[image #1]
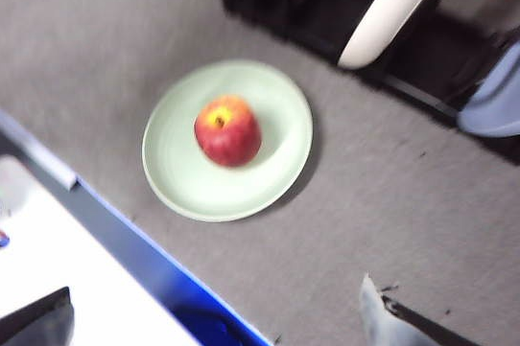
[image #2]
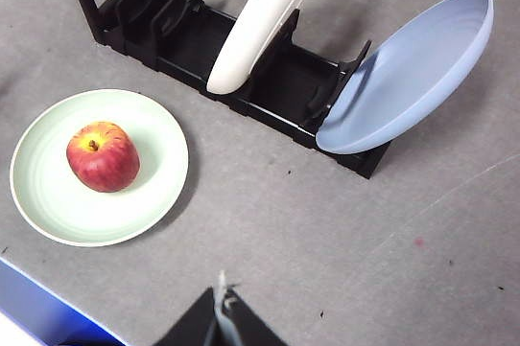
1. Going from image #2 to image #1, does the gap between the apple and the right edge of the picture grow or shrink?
shrink
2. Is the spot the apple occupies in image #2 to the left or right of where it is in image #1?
left
